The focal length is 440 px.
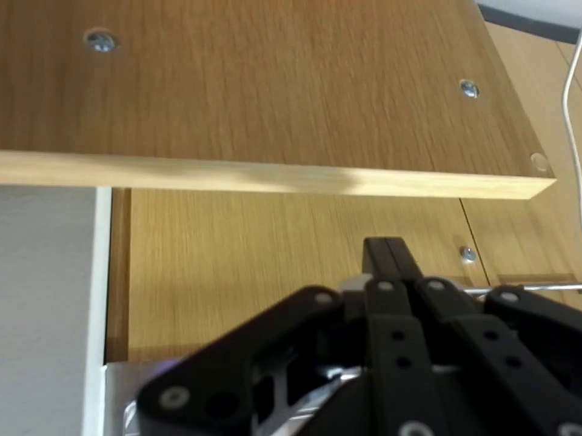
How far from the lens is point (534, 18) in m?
1.16

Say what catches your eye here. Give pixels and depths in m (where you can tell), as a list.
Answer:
- brown door panel (274, 91): 0.174 m
- hanging white cable (574, 151)

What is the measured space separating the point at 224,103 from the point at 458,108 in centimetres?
10.7

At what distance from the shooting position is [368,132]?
177 millimetres

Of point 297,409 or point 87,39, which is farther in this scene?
point 87,39

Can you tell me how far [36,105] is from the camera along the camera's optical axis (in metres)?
0.14

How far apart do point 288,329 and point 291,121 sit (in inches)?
3.51

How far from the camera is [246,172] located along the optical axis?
0.516ft

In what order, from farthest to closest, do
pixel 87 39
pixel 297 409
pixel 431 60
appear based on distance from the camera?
pixel 431 60 > pixel 87 39 > pixel 297 409

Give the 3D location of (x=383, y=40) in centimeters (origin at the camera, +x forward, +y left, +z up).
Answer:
(21.1, -4.4, 8.5)

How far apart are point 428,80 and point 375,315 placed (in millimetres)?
139

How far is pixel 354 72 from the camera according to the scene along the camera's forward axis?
193 mm

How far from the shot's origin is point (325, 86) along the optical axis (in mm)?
183

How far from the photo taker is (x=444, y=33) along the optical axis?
229 mm

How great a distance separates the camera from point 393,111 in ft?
0.61

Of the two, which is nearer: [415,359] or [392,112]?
[415,359]

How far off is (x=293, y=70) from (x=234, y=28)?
0.100 feet

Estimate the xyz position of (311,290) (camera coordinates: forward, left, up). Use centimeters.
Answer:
(12.2, -0.6, -2.0)
